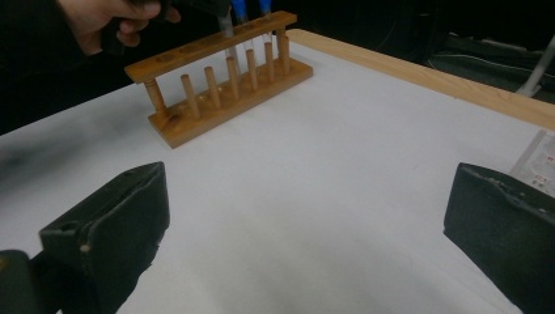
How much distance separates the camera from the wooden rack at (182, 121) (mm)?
358 millimeters
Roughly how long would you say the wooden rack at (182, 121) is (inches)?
7.8 inches
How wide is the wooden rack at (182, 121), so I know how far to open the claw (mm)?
101 millimeters
